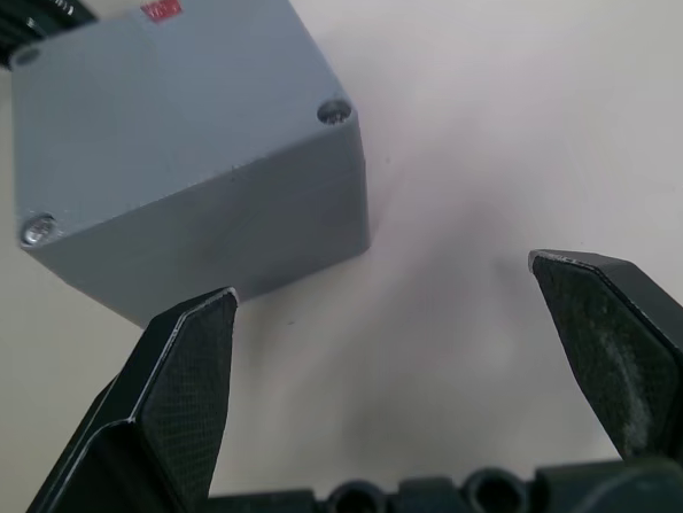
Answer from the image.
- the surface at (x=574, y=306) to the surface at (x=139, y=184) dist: 9.0 cm
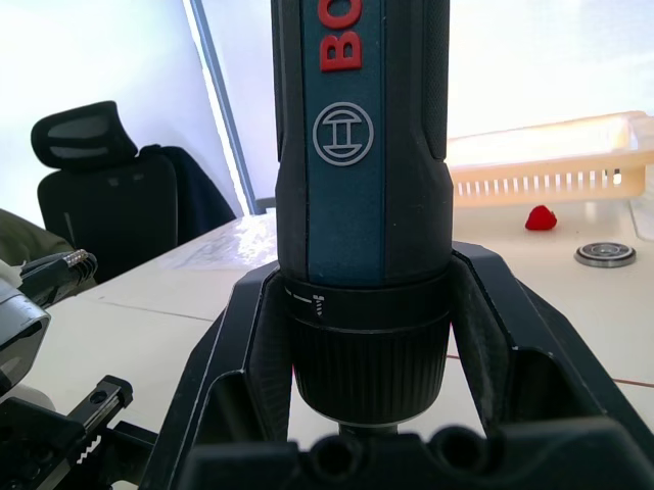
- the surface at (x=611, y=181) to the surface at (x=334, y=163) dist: 43.2 cm
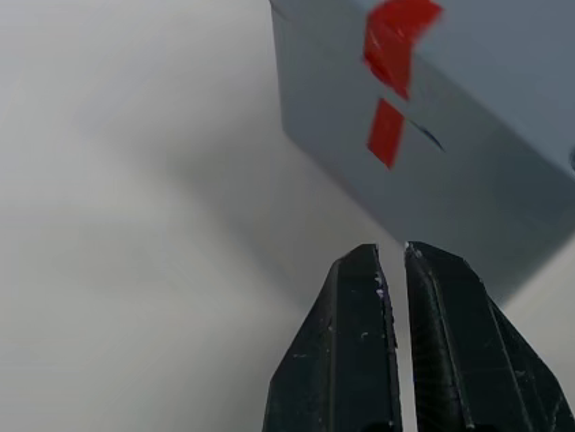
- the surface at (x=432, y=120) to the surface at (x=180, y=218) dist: 7.8 cm
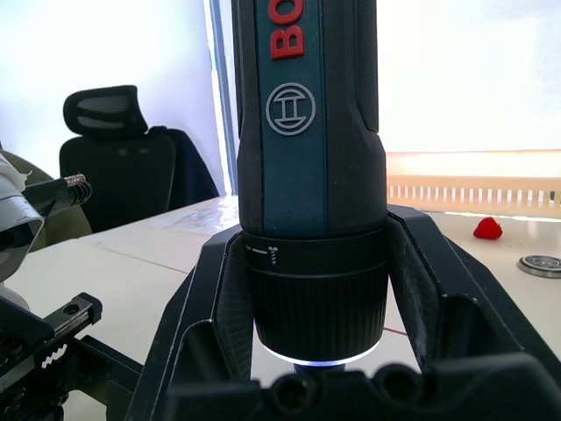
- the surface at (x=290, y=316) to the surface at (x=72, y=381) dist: 12.1 cm
